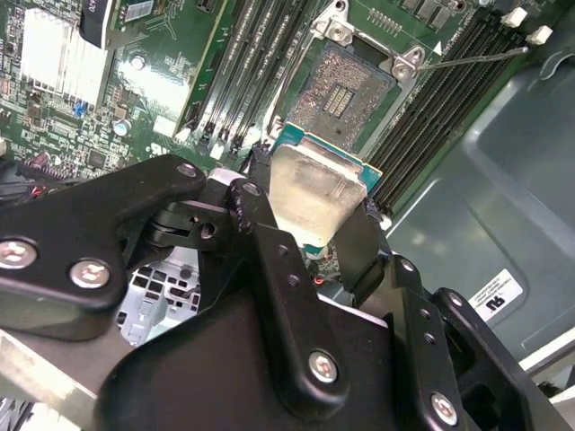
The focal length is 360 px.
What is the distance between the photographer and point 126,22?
0.152 m

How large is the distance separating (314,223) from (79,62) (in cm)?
17.1

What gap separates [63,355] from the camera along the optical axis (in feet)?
0.182

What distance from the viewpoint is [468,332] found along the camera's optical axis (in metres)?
0.101

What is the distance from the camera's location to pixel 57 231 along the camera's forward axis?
64 millimetres

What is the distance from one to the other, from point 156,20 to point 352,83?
12.1 cm

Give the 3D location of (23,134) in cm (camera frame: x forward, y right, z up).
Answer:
(23.9, -17.8, 5.4)

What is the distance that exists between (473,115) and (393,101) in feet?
0.188

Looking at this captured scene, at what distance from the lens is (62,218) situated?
0.067m

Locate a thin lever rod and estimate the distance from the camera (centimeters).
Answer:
(489, 58), 21.1 centimeters

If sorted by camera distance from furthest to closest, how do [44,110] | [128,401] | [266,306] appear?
[44,110] → [266,306] → [128,401]

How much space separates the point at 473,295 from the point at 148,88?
22.9cm

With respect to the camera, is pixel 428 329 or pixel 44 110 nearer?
pixel 428 329

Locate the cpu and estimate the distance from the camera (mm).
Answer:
(310, 192), 146 mm

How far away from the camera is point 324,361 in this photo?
63 millimetres

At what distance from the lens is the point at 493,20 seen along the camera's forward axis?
7.62 inches

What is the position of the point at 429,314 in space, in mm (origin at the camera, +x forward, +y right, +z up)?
(94, 38, -27)

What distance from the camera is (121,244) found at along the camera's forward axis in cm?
8.2

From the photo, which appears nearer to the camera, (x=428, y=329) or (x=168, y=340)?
(x=168, y=340)
